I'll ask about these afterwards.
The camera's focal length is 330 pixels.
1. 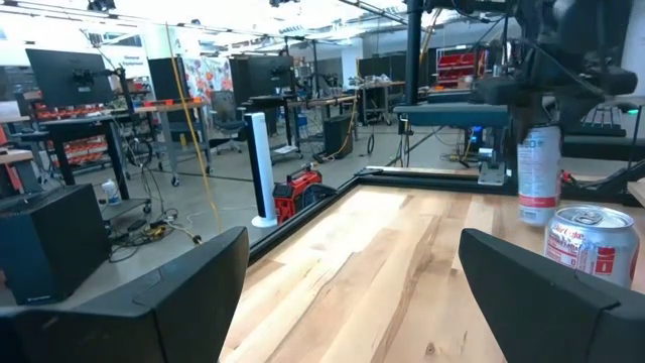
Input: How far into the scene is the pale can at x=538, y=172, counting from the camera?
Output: It's roughly 0.49 m from the lens.
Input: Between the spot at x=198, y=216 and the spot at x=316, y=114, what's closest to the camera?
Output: The spot at x=198, y=216 is in front.
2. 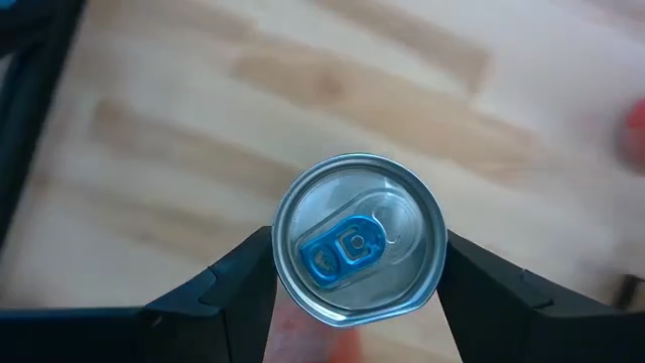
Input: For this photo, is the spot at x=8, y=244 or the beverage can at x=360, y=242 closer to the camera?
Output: The beverage can at x=360, y=242 is the nearer one.
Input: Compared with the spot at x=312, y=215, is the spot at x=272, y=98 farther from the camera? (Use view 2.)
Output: yes
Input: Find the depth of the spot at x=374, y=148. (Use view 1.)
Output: The spot at x=374, y=148 sits about 4.16 m away.
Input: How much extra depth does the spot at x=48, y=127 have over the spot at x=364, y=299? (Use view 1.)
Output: Approximately 2.09 m.
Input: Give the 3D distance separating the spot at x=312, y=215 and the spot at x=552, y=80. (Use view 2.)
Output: Looks like 0.23 m.
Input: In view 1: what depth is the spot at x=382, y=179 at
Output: 0.82 m.
